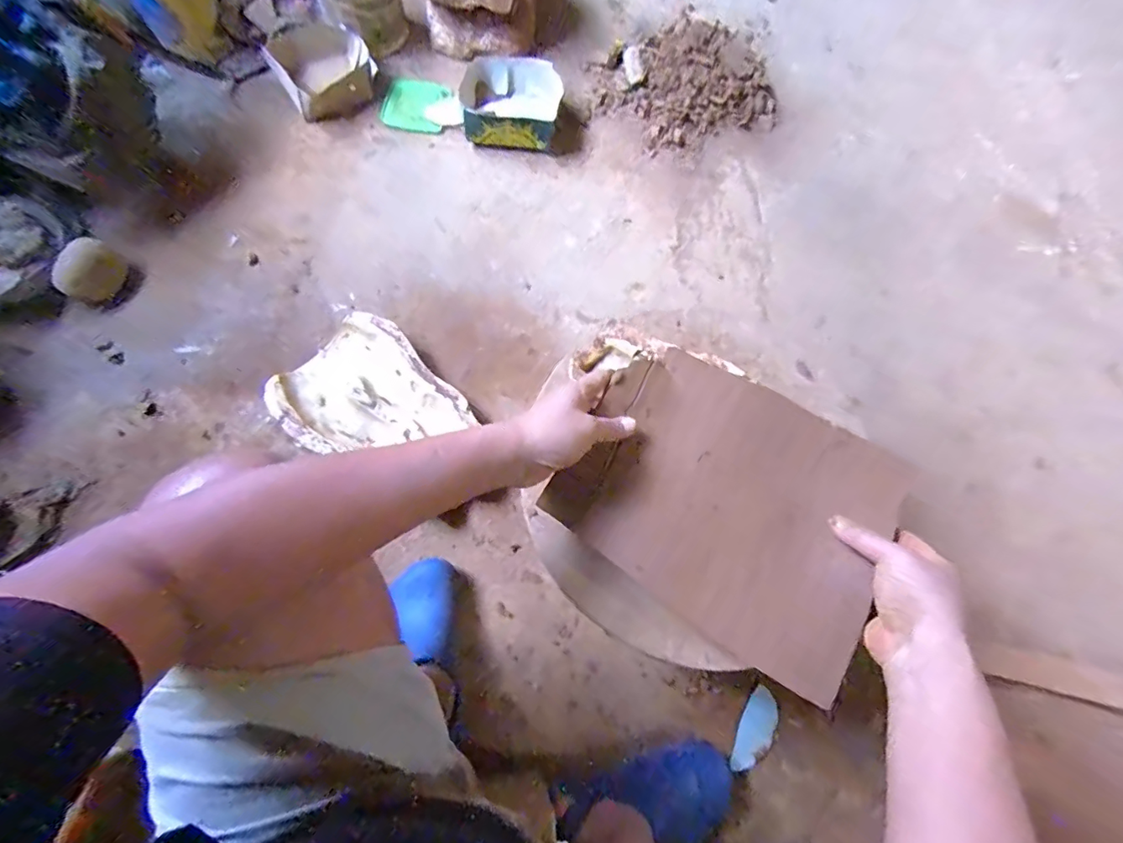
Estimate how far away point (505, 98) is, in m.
1.02
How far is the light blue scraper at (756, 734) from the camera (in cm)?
72.7
